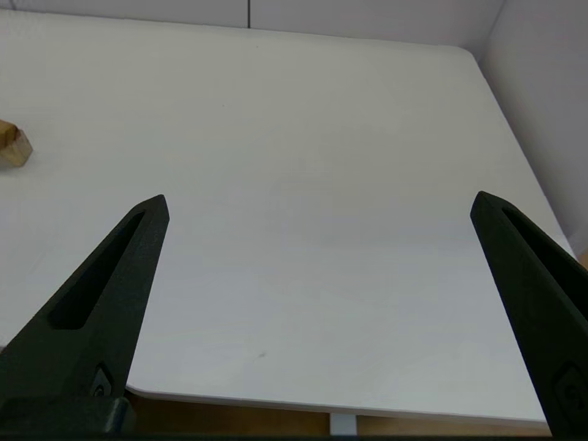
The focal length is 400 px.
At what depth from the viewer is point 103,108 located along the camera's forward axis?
505mm

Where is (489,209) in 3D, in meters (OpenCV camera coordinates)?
(0.057, -0.003, 0.116)

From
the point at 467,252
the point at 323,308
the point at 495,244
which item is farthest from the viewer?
the point at 467,252

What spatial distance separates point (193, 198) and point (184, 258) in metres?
0.078

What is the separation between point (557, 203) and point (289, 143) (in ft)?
1.055

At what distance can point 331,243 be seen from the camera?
380 millimetres

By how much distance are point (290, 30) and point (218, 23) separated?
12.7 centimetres

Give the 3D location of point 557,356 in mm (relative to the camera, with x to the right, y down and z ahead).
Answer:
(55, 29, 84)

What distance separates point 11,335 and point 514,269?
0.341 meters

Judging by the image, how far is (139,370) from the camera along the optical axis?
0.931ft

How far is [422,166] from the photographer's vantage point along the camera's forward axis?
0.470 meters

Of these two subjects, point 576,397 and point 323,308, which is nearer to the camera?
point 576,397

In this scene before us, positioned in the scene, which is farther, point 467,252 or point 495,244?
point 467,252

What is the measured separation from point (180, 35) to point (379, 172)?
0.437m

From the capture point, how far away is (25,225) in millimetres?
367

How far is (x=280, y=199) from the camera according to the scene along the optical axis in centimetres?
41.6

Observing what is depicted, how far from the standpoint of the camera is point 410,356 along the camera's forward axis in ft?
1.011

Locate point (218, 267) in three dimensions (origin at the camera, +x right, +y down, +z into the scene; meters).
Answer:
(-0.068, 0.043, 0.351)

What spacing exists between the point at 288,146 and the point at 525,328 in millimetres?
405

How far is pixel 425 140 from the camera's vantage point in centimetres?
50.7

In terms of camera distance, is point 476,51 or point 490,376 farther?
point 476,51

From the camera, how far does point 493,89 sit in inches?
25.59

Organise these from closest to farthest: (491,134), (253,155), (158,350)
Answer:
(158,350) < (253,155) < (491,134)
